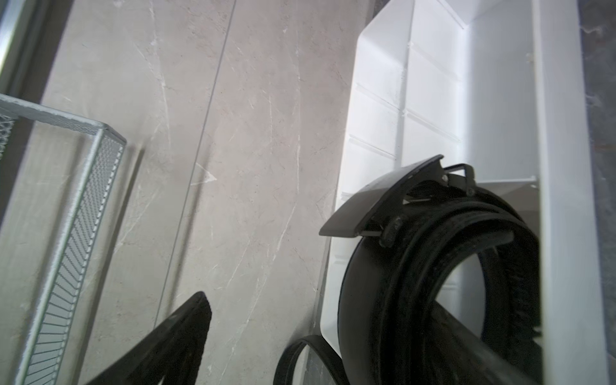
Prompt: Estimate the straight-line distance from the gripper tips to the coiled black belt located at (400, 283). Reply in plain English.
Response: The separation between the fingertips and the coiled black belt located at (400, 283) measures 0.041 meters.

